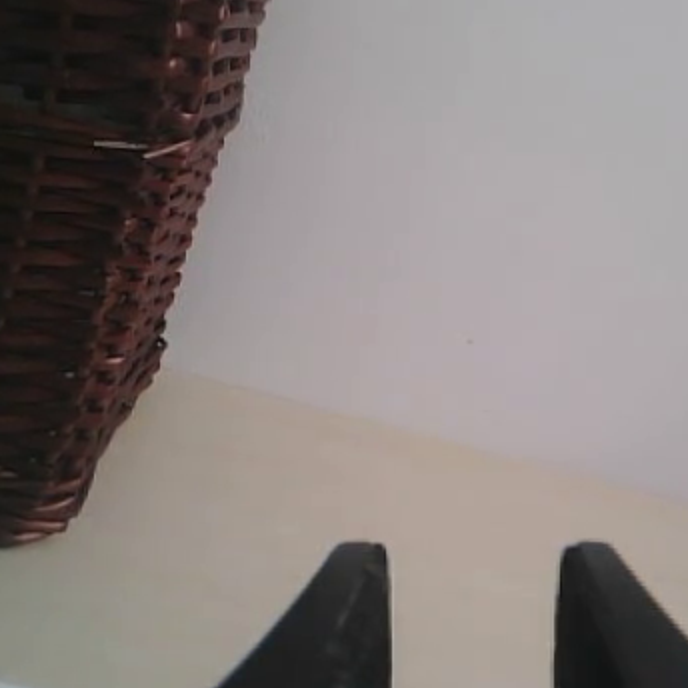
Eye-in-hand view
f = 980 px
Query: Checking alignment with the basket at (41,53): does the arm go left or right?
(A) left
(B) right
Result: A
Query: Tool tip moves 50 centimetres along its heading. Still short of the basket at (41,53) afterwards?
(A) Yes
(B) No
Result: B
